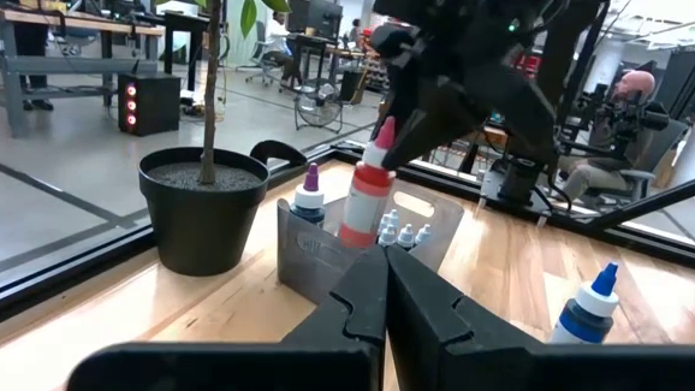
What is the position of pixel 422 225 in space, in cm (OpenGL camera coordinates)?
(10.5, -4.2, -54.2)

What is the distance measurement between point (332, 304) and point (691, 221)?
3.76 meters

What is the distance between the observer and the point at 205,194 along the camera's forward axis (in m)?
0.34

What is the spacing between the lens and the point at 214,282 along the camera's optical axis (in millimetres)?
359

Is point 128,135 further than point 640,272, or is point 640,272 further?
point 128,135

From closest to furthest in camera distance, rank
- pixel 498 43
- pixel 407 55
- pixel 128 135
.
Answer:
pixel 498 43 < pixel 407 55 < pixel 128 135

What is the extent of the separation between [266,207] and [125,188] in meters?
1.97

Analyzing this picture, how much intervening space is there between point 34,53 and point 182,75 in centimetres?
120.0

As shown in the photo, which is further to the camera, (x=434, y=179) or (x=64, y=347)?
(x=434, y=179)

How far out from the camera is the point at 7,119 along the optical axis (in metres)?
2.66

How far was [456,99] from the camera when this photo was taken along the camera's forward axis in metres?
0.27

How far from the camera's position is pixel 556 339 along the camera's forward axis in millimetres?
317

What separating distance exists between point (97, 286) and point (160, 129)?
297.9cm

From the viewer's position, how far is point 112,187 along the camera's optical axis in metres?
2.12

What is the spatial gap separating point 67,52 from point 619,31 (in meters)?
4.37

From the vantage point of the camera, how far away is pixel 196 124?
3.35 metres

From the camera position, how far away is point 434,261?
45.6cm

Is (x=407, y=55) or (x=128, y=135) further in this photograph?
(x=128, y=135)

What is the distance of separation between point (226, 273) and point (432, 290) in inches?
13.05

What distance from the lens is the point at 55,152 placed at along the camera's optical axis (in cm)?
237.3

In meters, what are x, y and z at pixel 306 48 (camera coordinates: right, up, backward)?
(-0.427, 1.510, -4.024)

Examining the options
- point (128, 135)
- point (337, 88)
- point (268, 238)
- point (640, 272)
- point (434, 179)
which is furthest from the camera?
point (337, 88)

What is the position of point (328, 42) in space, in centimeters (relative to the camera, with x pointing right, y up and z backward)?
(-19.1, 156.5, -400.2)
